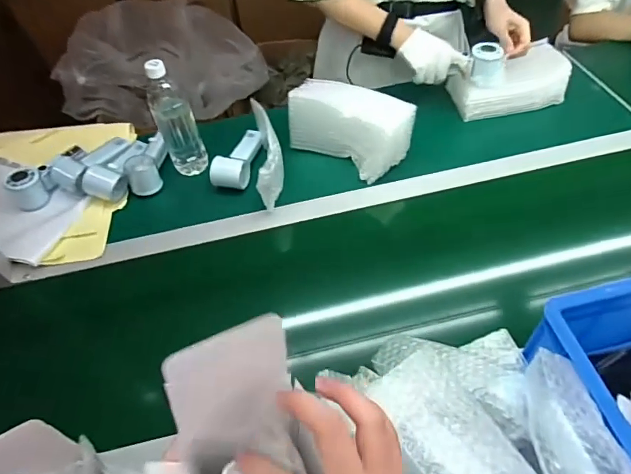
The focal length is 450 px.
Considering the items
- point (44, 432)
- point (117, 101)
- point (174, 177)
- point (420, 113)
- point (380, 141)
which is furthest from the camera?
point (117, 101)

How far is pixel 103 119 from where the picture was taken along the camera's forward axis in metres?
1.604

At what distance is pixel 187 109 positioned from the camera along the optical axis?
0.795 metres

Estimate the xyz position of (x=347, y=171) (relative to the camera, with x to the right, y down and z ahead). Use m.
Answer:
(0.062, -0.124, 0.853)

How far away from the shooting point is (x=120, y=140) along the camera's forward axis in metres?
0.902

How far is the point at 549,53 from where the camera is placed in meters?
0.867

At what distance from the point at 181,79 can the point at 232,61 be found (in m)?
0.279

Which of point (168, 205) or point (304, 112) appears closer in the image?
point (304, 112)

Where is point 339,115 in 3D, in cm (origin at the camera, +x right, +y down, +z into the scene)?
(4.2, -20.8, 76.8)

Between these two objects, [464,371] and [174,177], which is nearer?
[464,371]

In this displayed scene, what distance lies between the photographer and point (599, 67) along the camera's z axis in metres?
1.092

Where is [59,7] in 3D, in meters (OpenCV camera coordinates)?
(-1.048, -0.937, 1.831)

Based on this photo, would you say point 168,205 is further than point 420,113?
No

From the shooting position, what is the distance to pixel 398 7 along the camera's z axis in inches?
34.56

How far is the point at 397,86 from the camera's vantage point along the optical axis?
99.4cm

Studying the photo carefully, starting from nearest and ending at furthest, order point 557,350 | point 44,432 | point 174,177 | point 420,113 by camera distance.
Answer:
point 44,432 → point 557,350 → point 174,177 → point 420,113

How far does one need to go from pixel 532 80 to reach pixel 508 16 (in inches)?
5.17

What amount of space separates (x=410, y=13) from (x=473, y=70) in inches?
6.62

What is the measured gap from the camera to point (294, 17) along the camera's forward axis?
1870 millimetres

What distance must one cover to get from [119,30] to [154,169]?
99.9 centimetres

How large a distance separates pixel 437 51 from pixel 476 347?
21.90 inches

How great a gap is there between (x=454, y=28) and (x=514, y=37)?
0.176 metres

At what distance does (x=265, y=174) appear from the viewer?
2.355 ft
